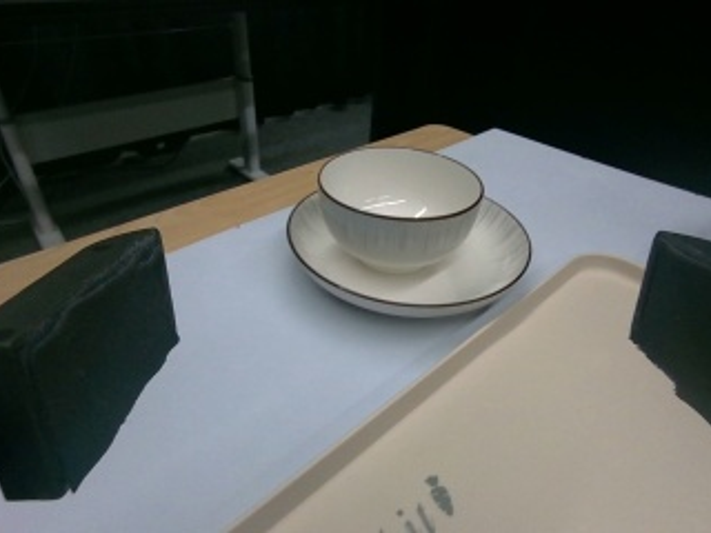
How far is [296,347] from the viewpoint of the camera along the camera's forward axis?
0.300 m

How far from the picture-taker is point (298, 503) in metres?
0.215

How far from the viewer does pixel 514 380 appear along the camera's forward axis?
282mm

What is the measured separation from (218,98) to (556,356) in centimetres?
168.0

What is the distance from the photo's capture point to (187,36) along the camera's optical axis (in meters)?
1.914

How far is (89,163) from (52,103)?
32.7 cm

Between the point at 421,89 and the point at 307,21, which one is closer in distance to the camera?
the point at 421,89

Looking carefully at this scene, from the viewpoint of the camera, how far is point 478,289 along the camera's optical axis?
0.338 meters

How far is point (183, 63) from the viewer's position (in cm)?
194.7

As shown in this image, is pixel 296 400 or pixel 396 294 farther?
pixel 396 294

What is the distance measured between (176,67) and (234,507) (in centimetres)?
205.0

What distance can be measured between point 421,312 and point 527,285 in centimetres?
11.7

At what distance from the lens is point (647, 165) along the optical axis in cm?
86.9

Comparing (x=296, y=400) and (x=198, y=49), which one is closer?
(x=296, y=400)

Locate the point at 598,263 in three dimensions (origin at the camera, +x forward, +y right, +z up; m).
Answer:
(0.377, 0.194, 0.003)

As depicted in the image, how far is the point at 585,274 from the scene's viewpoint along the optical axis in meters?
0.375

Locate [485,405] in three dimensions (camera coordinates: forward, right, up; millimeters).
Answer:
(266, 73, -78)

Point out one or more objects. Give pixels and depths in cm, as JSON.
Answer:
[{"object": "bowl", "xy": [401, 205], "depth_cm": 39.0}, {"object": "tray", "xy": [565, 423], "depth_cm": 25.9}]
